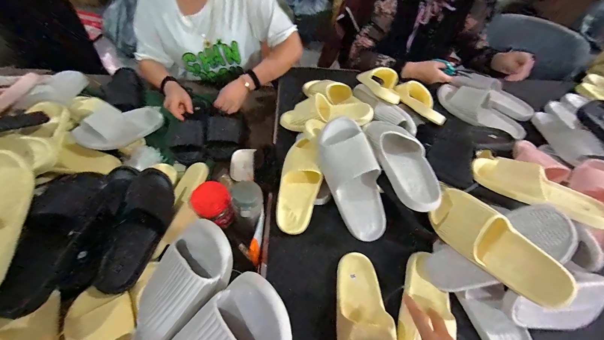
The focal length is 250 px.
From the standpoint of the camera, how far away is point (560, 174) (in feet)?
2.186

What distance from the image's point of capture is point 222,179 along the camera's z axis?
767mm

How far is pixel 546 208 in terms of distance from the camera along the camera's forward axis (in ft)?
1.509

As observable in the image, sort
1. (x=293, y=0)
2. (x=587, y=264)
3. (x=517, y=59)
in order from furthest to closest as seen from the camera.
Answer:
(x=293, y=0) > (x=517, y=59) > (x=587, y=264)

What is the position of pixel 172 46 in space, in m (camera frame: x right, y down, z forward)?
(-0.475, -0.455, 0.932)

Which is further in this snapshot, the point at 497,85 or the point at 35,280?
the point at 497,85

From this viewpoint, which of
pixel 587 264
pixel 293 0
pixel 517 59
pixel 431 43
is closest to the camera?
pixel 587 264

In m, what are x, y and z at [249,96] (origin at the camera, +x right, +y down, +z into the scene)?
(-0.186, -0.260, 0.894)

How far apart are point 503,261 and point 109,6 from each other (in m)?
2.585

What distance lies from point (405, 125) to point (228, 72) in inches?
25.43

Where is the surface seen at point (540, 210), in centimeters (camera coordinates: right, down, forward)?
(43.8, 7.3, 46.5)

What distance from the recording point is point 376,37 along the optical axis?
93.3cm

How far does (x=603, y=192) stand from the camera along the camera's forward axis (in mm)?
615

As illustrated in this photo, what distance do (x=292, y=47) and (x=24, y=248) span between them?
830mm

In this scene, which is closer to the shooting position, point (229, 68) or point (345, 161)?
point (345, 161)

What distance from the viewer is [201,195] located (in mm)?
612

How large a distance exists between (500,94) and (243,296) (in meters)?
0.989

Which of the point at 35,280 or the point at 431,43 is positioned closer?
the point at 35,280

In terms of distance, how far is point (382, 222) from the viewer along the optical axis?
22.94 inches

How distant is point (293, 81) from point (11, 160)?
0.706 metres

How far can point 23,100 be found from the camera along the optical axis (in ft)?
2.142

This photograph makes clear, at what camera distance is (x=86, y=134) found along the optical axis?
2.220 ft

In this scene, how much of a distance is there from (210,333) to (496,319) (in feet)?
1.861
